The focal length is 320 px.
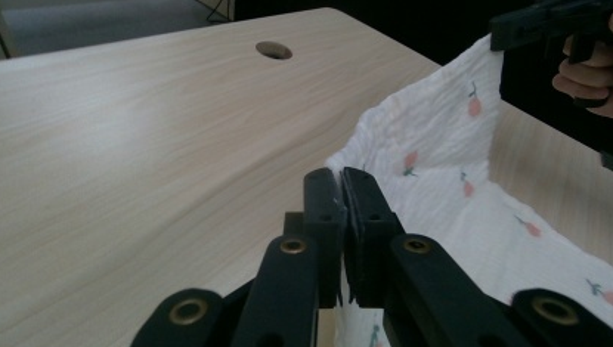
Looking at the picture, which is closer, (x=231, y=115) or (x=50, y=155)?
(x=50, y=155)

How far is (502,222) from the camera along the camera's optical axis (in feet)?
0.948

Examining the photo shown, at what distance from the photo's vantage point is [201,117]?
296 millimetres

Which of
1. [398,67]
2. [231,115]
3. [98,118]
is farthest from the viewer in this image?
[398,67]

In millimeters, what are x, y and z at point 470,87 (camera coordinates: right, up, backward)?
(132, 69, -257)

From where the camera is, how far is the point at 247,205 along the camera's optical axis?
240 mm

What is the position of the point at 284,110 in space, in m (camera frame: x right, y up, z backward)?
(-0.023, 0.067, -0.337)

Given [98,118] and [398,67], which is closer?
[98,118]

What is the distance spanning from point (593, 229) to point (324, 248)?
382 mm

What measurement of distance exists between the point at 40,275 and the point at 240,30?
37.2cm

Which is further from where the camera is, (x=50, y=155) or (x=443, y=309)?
(x=50, y=155)

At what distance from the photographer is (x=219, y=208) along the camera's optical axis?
0.761ft

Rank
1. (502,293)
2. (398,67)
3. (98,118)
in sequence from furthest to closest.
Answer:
(398,67) > (98,118) > (502,293)

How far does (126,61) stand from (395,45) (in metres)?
0.419

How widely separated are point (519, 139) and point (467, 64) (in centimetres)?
24.1

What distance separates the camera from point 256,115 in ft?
1.045

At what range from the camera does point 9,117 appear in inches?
9.54

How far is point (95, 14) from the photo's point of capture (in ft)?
4.752

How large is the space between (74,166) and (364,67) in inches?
14.53

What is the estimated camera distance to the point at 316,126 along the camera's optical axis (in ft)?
1.085

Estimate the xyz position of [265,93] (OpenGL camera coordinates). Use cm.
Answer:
(-4.5, 8.7, -34.8)

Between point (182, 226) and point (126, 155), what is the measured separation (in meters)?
0.079

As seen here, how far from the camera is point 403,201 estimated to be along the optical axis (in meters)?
0.251
